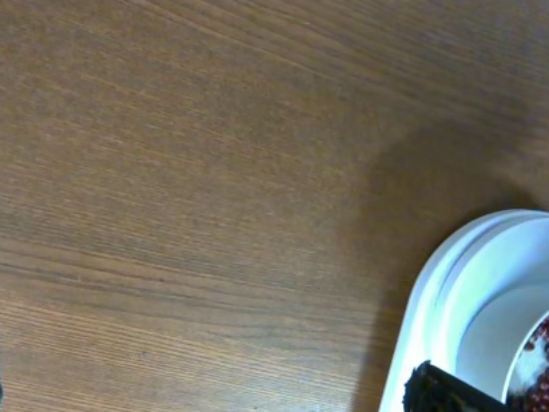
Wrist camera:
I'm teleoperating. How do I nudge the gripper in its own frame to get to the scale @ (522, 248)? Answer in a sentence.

You'd move 185 mm to the right, 49 mm down and 153 mm forward.

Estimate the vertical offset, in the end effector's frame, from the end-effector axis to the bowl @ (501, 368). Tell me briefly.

Move the gripper 92 mm down.

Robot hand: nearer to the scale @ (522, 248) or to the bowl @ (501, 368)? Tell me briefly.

That would be the bowl.

